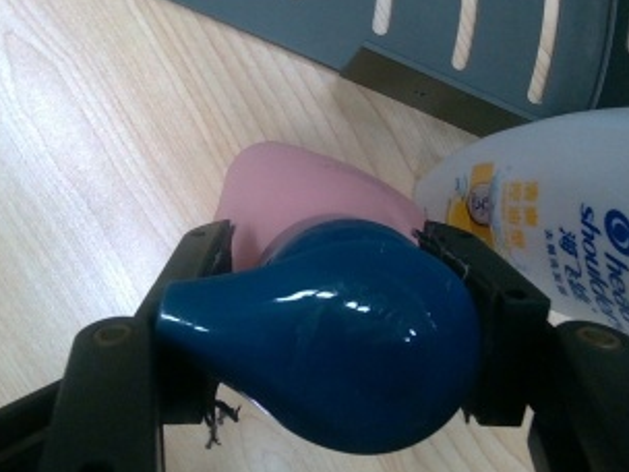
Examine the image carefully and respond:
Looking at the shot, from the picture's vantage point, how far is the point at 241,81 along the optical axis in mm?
202

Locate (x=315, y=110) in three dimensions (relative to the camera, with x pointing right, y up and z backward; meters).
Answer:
(0.000, 0.058, -0.209)

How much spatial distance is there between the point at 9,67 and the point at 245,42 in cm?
10.4

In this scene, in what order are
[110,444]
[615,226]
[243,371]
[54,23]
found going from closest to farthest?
[110,444]
[243,371]
[615,226]
[54,23]

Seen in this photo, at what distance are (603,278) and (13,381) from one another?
23.2cm

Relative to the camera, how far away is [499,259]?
0.091 metres

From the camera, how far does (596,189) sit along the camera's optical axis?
4.21 inches

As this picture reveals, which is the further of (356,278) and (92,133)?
(92,133)

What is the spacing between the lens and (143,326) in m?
0.071

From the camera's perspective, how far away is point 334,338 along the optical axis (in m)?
0.070

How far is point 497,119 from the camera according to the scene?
0.628ft

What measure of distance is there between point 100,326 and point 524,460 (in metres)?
0.248

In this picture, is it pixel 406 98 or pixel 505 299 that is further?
pixel 406 98

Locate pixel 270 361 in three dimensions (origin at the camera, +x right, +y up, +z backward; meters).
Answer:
(-0.007, -0.020, -0.070)

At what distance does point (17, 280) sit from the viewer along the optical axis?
194 millimetres

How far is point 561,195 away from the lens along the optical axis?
0.118 m

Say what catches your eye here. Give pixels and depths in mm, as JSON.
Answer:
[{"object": "white shampoo bottle", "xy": [596, 239], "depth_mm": 108}]
